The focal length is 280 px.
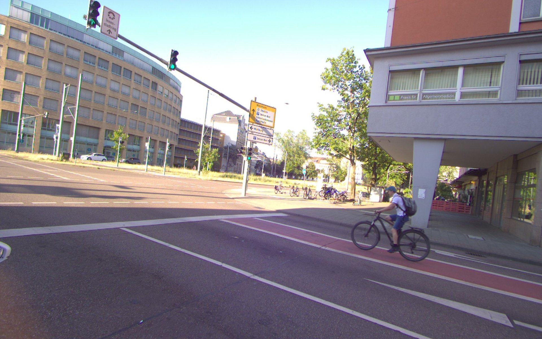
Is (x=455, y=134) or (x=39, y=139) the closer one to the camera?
(x=455, y=134)

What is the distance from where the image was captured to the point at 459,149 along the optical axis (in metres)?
14.6

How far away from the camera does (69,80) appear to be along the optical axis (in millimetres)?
54875

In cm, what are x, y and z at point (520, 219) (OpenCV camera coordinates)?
(1163, 192, 1302)

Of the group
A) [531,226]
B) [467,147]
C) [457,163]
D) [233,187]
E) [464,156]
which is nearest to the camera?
[531,226]

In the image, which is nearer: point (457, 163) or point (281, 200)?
point (281, 200)

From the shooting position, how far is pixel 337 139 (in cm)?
2844

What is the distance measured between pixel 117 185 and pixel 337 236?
11.1 m

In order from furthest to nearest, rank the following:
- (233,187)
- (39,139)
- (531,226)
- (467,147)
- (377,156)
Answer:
1. (39,139)
2. (377,156)
3. (233,187)
4. (467,147)
5. (531,226)

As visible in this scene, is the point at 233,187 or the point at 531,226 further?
the point at 233,187

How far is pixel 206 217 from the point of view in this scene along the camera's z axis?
876cm

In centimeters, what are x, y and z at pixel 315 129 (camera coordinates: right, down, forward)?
(426, -453, 2762)

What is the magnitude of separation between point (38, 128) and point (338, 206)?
5898 centimetres

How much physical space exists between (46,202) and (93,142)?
6189cm

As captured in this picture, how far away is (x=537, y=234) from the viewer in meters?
11.0

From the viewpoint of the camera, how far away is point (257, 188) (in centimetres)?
2969

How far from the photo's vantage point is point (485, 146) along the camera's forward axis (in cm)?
1313

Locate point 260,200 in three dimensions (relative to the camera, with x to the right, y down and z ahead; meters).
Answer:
(-0.70, 1.38, 16.67)

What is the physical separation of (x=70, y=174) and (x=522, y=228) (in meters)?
23.3

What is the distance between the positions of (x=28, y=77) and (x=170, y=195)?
57094 mm

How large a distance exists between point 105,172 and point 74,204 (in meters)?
15.5

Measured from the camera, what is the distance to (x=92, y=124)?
193ft

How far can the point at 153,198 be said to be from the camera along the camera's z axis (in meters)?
11.4
